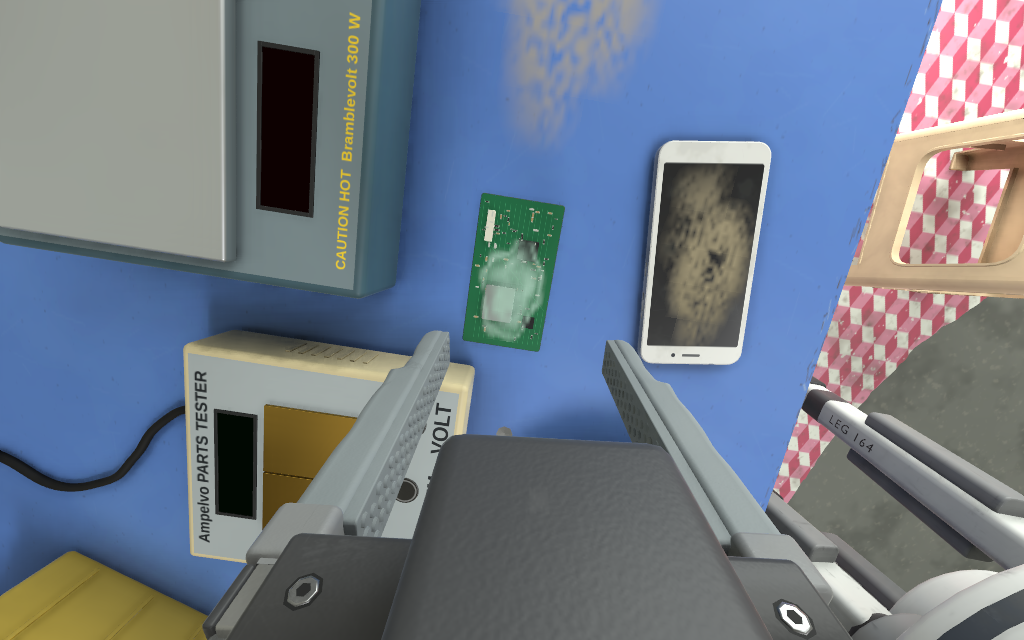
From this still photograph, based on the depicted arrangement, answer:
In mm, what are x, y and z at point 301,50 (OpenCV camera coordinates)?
(-96, -122, 163)

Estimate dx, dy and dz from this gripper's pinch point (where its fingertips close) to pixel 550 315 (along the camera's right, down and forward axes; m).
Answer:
(0.020, -0.018, 0.081)

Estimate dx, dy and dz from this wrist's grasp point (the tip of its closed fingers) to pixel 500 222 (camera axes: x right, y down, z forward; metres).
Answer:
(-0.014, -0.079, 0.067)

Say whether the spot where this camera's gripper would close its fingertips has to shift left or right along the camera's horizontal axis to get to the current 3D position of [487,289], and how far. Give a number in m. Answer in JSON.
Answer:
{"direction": "left", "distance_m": 0.023}

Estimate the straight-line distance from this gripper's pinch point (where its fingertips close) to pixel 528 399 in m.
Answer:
0.10

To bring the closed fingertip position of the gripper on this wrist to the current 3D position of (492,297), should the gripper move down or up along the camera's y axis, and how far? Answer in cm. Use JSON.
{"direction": "up", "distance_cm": 3.0}

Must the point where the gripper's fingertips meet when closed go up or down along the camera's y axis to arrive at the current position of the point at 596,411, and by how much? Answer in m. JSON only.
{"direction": "down", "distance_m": 0.052}

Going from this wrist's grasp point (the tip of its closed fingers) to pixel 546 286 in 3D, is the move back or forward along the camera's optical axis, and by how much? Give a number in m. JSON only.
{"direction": "forward", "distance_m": 0.076}

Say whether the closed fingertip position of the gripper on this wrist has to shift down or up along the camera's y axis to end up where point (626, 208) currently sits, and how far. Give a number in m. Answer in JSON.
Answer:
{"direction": "up", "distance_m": 0.087}

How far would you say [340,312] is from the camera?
250 millimetres

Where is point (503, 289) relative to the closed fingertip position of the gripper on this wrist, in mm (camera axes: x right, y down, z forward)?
(-13, -35, 73)

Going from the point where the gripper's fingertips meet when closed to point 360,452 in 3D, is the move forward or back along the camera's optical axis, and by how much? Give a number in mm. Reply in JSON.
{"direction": "back", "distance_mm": 79}

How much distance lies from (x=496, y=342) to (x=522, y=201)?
0.315ft

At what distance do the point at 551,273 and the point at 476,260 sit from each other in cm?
5.1

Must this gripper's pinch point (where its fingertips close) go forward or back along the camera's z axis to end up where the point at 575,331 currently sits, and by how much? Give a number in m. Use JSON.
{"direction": "forward", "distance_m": 0.083}

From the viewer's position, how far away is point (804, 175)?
0.23 m

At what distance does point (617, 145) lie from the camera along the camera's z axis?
22.6 centimetres

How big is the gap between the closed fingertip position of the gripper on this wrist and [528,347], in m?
0.09

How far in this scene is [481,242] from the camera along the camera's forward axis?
23.8 centimetres

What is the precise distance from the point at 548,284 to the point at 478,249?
0.05 metres
